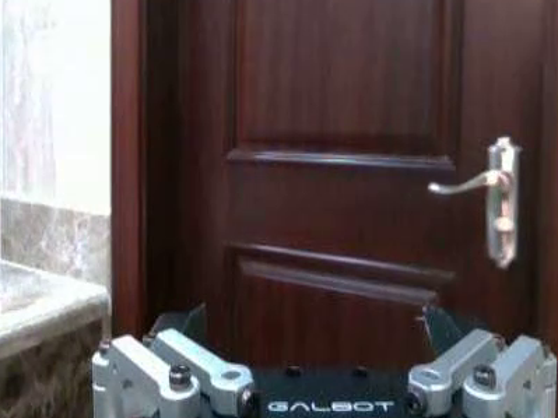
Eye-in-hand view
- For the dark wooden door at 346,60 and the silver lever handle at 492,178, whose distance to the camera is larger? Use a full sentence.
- Of the dark wooden door at 346,60 and the silver lever handle at 492,178, the one with the larger depth is the dark wooden door.
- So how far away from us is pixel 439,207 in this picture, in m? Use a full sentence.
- The distance from the camera to pixel 439,207 is 0.720 m.
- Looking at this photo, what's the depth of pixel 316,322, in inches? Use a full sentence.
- The range from the camera to pixel 316,322 is 33.0 in.
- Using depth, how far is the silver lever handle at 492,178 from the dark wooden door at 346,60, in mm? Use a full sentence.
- The segment joining the silver lever handle at 492,178 and the dark wooden door at 346,60 has a length of 281 mm.
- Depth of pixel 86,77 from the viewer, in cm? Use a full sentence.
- The estimated depth of pixel 86,77 from the camera is 93.7 cm.
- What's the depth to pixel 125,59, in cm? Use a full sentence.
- The z-distance from the camera to pixel 125,59 is 85.5 cm.
